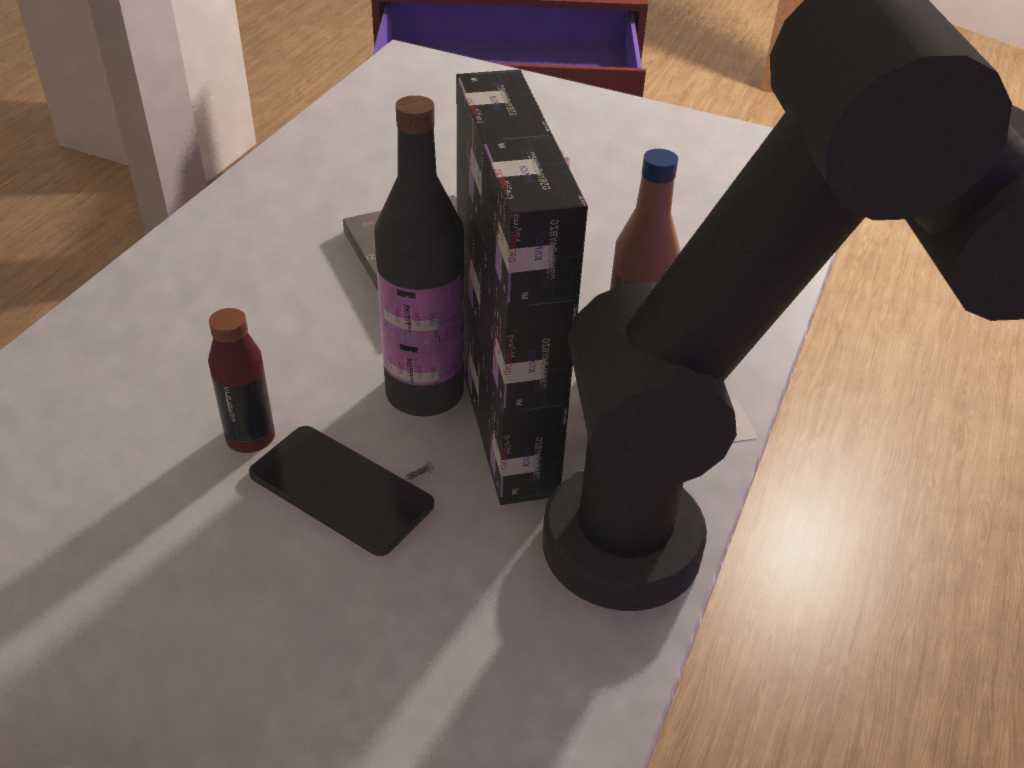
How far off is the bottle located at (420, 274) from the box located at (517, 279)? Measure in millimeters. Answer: around 154 millimetres
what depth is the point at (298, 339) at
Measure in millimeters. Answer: around 1053 millimetres
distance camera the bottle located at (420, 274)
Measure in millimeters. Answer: around 865 millimetres
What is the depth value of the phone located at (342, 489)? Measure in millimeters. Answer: around 896 millimetres
